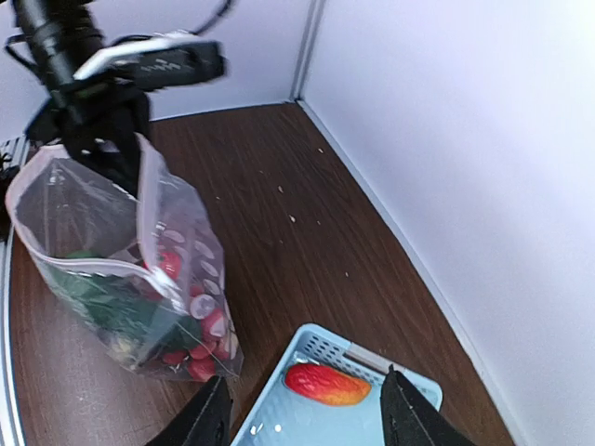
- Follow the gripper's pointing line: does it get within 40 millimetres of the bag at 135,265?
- no
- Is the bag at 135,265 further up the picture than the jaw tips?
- Yes.
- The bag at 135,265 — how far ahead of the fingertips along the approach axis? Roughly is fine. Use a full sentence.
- Projected onto the approach axis, the distance from the fingertips to the bag at 135,265 comes to 0.08 metres.
